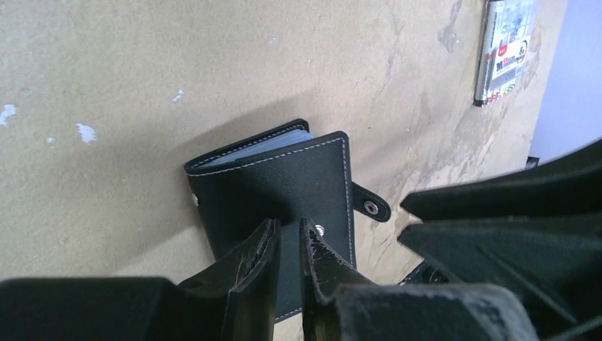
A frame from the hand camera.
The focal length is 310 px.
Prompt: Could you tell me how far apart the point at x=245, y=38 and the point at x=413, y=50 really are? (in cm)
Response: 14.5 cm

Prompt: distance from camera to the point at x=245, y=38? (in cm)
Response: 14.2 cm

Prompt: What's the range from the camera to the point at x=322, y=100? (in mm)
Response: 185 mm

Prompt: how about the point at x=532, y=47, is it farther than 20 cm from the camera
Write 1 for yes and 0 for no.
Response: 1

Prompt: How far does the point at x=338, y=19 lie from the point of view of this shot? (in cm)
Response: 17.5 cm

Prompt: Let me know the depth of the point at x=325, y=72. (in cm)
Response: 18.0 cm

